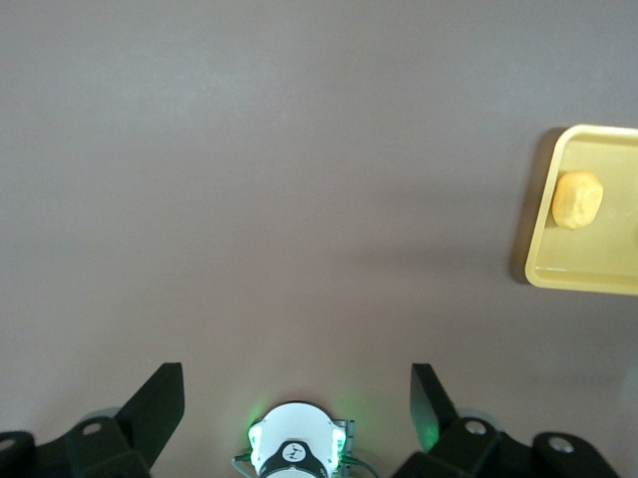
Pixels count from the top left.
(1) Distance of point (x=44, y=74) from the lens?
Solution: 585 mm
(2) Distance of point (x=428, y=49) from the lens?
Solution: 563 mm
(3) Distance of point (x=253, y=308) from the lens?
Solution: 685 mm
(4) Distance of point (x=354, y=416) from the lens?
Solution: 741 mm
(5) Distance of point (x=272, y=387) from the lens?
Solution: 729 mm
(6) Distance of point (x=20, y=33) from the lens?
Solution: 570 mm
